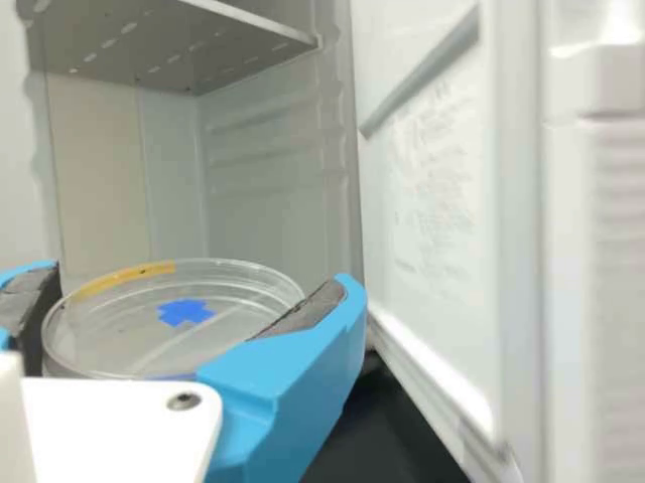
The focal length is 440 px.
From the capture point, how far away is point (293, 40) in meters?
0.442

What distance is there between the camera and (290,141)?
50.1cm

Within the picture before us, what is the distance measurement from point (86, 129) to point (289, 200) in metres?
0.258

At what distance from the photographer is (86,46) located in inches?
17.16

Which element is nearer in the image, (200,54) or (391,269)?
(391,269)

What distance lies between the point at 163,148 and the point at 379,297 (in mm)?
371

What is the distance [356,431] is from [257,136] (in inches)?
14.09

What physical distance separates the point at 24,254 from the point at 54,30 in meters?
0.244

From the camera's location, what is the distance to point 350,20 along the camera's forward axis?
0.423 m

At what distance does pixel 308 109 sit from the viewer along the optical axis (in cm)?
47.6

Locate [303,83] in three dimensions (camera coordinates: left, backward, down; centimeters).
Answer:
(2.5, -47.6, -17.2)

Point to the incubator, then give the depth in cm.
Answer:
[266,191], 53.9 cm

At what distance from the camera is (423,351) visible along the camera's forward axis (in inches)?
11.33

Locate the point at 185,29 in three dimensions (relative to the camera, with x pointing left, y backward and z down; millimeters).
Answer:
(129, -408, -195)

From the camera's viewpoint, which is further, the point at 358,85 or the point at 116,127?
the point at 116,127

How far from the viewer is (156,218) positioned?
23.25 inches

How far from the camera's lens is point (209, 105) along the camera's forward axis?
0.599 meters

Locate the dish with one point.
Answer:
(122, 327)

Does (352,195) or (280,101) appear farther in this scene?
(280,101)
